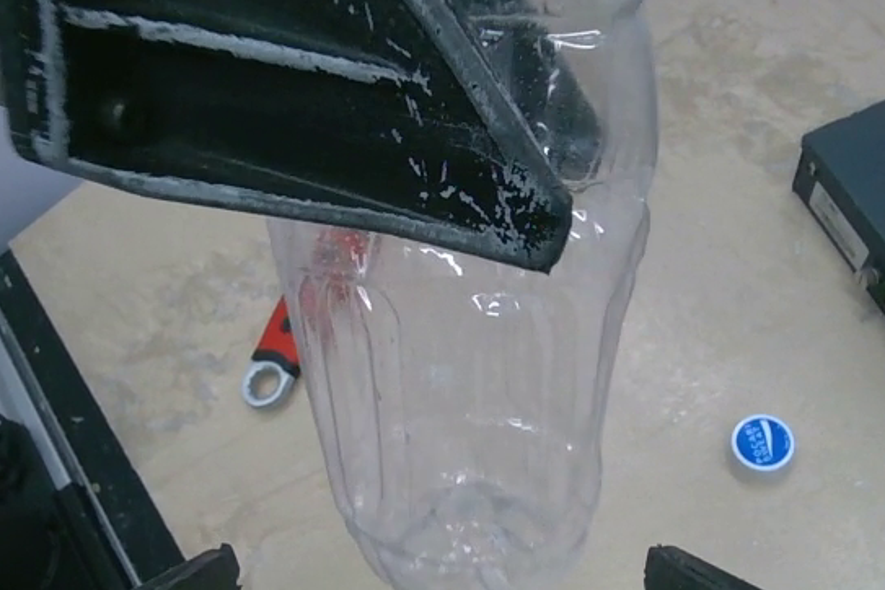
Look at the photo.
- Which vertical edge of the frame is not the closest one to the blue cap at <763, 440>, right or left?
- left
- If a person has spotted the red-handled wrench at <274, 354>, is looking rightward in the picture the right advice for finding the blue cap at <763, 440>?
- yes
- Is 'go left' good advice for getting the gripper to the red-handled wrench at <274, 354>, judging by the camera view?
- yes
